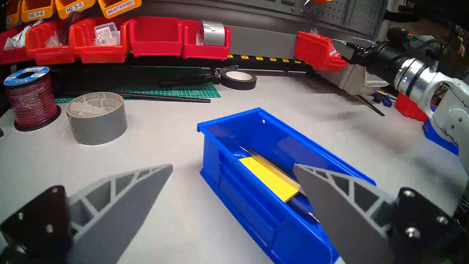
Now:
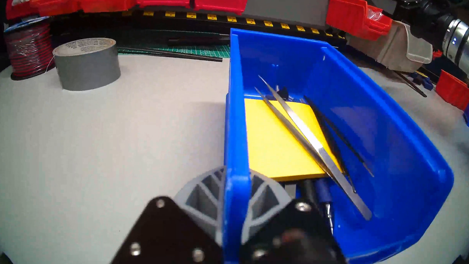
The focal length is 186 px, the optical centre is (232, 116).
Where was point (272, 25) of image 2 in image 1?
[247, 57]
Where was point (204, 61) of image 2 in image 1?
[194, 103]
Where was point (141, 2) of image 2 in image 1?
[138, 54]
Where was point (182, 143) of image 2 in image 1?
[197, 188]
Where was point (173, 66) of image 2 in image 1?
[170, 112]
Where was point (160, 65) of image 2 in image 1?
[158, 112]
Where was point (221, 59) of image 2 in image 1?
[208, 100]
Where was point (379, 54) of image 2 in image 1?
[340, 81]
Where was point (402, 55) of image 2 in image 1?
[361, 83]
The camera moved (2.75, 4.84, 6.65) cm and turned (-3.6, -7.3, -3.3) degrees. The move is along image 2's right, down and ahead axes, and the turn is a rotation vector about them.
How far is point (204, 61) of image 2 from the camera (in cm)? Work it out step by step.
In image 1: (194, 103)
Lens distortion: small
With the camera's turn undone = (194, 103) rotated by (3.6, 7.3, 3.3) degrees = (219, 90)
Disparity in y = 90 - 61 = 29 px
Pixels from centre = 90 - 116 = -26 px
Depth = (focal length * move down - pixels from centre * move ahead) / disparity = (186 * 4.84 - (-26) * 6.65) / 29 = (900.24 - (-172.9)) / 29 = 1073.14 / 29 = 37.0 cm
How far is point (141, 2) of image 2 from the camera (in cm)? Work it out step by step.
In image 1: (138, 54)
Lens distortion: too large to triangulate
Depth ≈ 31.0 cm
